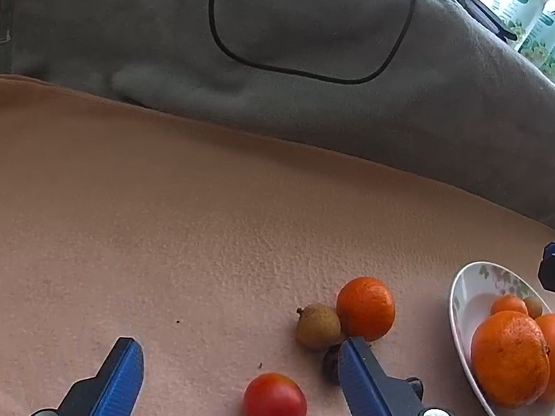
1. Is the longan at x=318, y=327 small enough across to fit a 0.4 in opening?
Options: Yes | No
No
2. The grey blanket roll at x=279, y=39 and the floral plate at x=465, y=293: distance?
Options: 21.0 in | 4.6 in | 44.6 in | 9.9 in
9.9 in
3. Camera-wise, the grey blanket roll at x=279, y=39 or the mandarin at x=366, y=308, which is closer?
Options: the mandarin | the grey blanket roll
the mandarin
